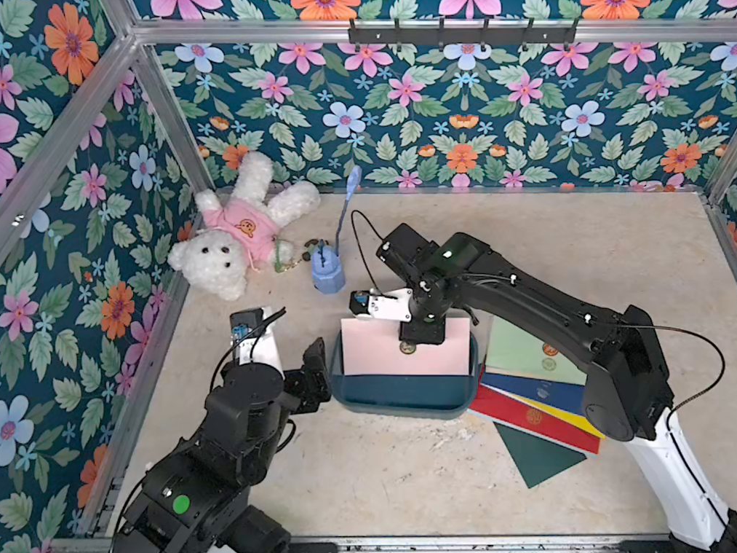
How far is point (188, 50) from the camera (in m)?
0.99
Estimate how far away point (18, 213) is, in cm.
67.7
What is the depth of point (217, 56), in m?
1.00
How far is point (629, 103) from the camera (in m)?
1.09
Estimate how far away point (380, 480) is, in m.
0.83
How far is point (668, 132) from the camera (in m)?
1.15
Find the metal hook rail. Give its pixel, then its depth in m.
(484, 35), 0.932 m
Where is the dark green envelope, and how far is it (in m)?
(535, 459), 0.856 m
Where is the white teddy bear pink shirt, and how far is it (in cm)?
(239, 235), 104.2 cm
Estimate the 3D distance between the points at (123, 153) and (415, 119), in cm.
55.3
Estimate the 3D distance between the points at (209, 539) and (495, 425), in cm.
50.1
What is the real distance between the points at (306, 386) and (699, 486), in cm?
47.5
